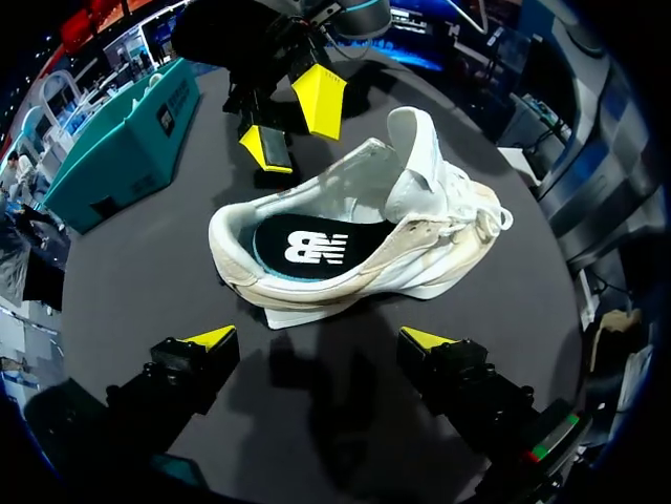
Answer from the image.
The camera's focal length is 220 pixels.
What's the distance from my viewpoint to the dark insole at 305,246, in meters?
0.151
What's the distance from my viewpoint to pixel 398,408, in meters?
0.163
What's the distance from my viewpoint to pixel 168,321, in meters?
0.197
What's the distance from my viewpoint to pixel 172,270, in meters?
0.222
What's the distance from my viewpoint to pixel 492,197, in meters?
0.181
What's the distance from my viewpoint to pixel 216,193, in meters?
0.268
